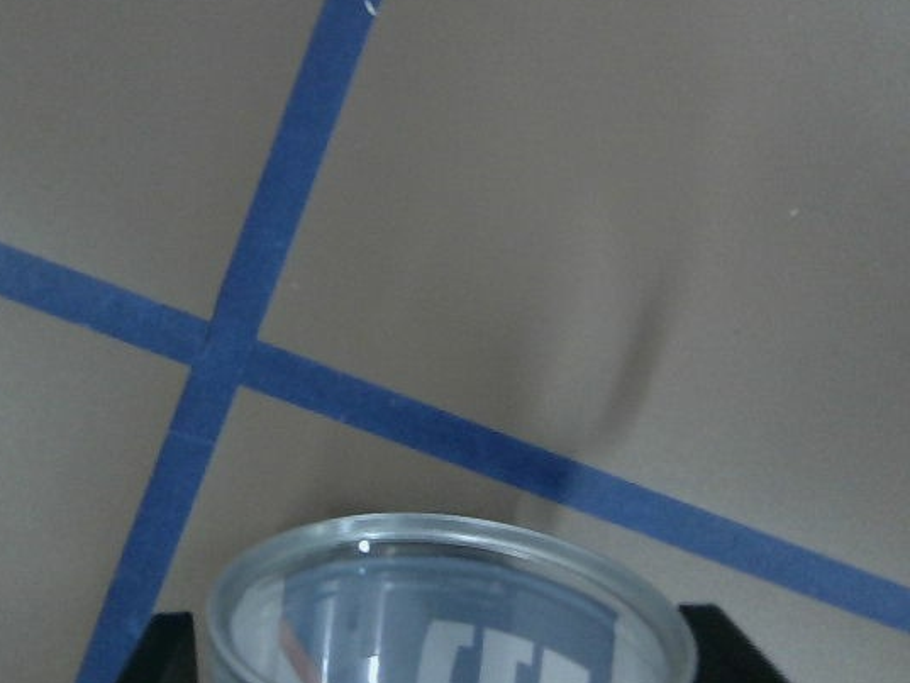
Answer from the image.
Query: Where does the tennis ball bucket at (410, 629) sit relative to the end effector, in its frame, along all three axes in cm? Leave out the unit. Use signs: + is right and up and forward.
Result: (-0.4, -0.1, 0.1)
